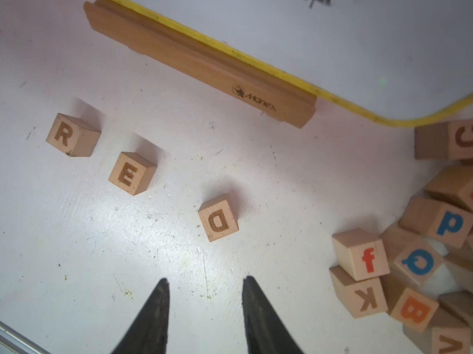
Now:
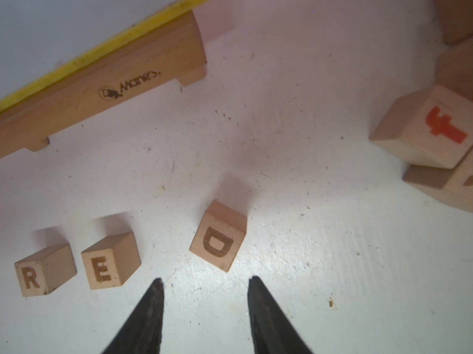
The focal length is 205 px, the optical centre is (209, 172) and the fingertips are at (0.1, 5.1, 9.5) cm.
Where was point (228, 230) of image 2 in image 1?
[231, 220]
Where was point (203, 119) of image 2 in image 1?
[259, 143]
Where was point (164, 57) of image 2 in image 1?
[283, 105]
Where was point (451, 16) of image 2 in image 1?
[410, 214]
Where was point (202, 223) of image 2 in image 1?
[216, 203]
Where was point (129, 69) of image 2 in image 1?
[263, 93]
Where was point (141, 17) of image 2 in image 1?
[292, 73]
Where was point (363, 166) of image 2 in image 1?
[318, 246]
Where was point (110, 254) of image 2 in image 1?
[143, 171]
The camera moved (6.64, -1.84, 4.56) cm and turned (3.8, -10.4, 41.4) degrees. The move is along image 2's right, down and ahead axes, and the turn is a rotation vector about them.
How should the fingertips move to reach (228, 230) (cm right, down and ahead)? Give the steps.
Match in image 1: (231, 220)
Lens distortion: small
Corrected for the turn = (231, 220) rotated by (-3.8, 10.4, -41.4) degrees = (301, 194)
Disparity in x = 301 - 228 = 73 px
Pixels from centre = 301 - 209 = 92 px
Depth = (focal length * move right - pixels from centre * move ahead) / disparity = (205 * 6.64 - 92 * 4.56) / 73 = (1361.2 - 419.52) / 73 = 941.68 / 73 = 12.9 cm
Right of the camera ≈ 1.2 cm
Down from the camera ≈ 3.4 cm
From the fingertips = (right, down, depth) - fingertips = (1.2, 3.4, 12.9) - (0.1, 5.1, 9.5) = (1.1, -1.7, 3.4) cm
Would the fingertips close on that exact spot? no
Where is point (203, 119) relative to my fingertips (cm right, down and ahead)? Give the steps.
Match in image 1: (259, 143)
Lens distortion: small
Corrected for the turn = (259, 143) rotated by (-3.8, 10.4, -41.4) degrees = (267, 115)
Disparity in x = 267 - 203 = 64 px
Pixels from centre = 267 - 209 = 58 px
Depth = (focal length * move right - pixels from centre * move ahead) / disparity = (205 * 6.64 - 58 * 4.56) / 64 = (1361.2 - 264.48) / 64 = 1096.72 / 64 = 17.1 cm
Right of the camera ≈ -0.5 cm
Down from the camera ≈ -4.1 cm
From the fingertips = (right, down, depth) - fingertips = (-0.5, -4.1, 17.1) - (0.1, 5.1, 9.5) = (-0.6, -9.2, 7.6) cm
Would the fingertips close on that exact spot? no
